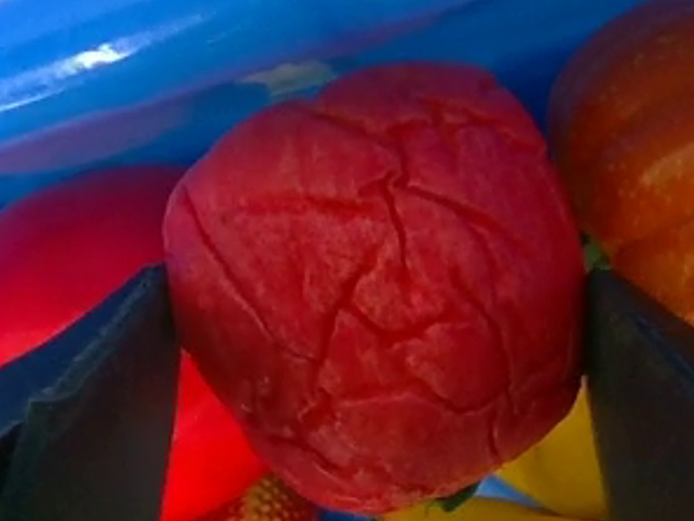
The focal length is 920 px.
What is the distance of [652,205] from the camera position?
144 mm

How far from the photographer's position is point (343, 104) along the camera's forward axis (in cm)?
12.9

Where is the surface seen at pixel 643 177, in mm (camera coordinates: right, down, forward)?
(48, -13, 144)

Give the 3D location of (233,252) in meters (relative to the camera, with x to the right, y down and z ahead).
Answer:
(-0.016, -0.001, 0.128)

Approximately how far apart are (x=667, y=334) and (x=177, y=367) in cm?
7.0

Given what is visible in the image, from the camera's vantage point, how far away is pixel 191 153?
0.632 feet

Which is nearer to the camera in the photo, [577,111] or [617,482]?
[617,482]

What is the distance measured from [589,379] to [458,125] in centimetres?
4.6

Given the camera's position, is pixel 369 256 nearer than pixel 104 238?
Yes

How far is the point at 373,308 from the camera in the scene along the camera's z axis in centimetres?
12.3

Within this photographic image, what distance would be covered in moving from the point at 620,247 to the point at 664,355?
48 mm

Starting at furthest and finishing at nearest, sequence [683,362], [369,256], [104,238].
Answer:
1. [104,238]
2. [369,256]
3. [683,362]

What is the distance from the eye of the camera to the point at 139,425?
0.392ft

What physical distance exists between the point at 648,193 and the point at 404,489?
6.0cm

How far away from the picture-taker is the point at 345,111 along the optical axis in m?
0.13

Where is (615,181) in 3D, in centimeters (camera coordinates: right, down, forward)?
(4.4, -1.3, 14.8)

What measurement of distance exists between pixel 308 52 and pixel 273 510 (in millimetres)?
143

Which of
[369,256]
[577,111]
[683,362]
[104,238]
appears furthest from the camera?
[104,238]

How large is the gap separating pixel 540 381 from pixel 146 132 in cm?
9.7

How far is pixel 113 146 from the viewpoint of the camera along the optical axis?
0.622ft

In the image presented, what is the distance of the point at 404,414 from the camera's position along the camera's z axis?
0.410 feet

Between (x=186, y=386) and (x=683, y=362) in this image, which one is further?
(x=186, y=386)

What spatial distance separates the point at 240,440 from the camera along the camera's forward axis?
0.20m
